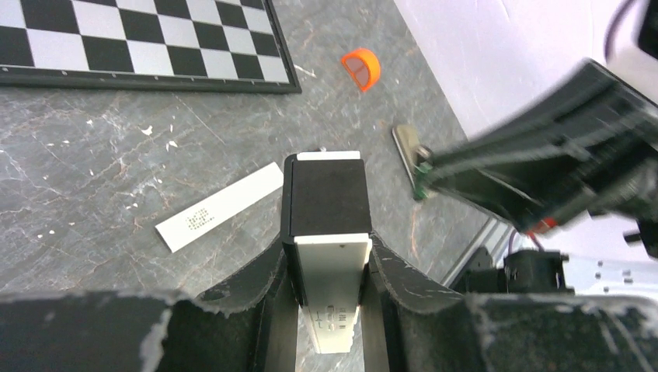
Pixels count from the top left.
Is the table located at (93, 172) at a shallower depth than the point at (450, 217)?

Yes

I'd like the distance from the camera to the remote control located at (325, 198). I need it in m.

0.089 m

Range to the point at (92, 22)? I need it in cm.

30.8 cm

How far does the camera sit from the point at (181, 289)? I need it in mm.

301 mm

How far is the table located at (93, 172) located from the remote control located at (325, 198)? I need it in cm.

28.5 cm

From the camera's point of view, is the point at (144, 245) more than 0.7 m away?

No

